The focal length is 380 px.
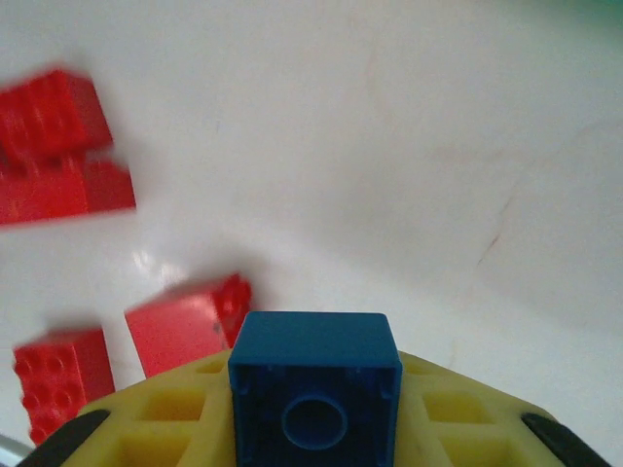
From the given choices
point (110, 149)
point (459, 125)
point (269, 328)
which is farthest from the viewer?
point (110, 149)

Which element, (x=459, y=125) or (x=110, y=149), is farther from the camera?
(x=110, y=149)

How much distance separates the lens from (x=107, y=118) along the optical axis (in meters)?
0.170

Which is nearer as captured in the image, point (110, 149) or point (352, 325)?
point (352, 325)

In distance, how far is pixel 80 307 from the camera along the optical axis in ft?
0.607

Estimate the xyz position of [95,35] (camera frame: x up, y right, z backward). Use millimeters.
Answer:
(87, -94, -166)

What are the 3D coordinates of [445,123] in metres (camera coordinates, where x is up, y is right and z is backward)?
(0.044, 0.054, -0.152)

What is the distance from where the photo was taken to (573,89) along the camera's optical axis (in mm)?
145

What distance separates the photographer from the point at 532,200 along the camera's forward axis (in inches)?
5.98

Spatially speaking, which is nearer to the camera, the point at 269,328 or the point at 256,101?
the point at 269,328

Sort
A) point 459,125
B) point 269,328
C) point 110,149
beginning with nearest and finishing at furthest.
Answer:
point 269,328 < point 459,125 < point 110,149

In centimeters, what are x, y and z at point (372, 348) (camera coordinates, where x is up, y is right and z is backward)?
(-2.2, 1.2, -7.2)

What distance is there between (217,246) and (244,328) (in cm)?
9.8

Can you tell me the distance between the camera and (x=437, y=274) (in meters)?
0.161

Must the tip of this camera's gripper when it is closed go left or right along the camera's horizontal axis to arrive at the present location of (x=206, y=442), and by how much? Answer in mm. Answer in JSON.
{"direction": "left", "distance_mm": 17}

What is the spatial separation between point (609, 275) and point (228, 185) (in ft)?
0.529

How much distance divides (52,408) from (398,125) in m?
0.196

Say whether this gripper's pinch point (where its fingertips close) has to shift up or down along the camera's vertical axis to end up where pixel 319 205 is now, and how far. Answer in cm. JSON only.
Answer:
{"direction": "up", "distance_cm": 4.5}

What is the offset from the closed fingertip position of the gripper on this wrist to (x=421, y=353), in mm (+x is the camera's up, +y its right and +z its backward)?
(-19, 47, -72)

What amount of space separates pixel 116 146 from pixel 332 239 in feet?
0.347

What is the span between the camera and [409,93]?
15.2 centimetres

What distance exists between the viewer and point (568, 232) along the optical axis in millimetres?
152

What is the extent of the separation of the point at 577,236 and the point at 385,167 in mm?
81

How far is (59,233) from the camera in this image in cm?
18.1

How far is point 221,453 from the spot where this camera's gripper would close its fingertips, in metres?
0.034

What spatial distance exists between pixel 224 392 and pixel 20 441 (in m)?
0.206

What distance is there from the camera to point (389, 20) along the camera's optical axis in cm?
15.0
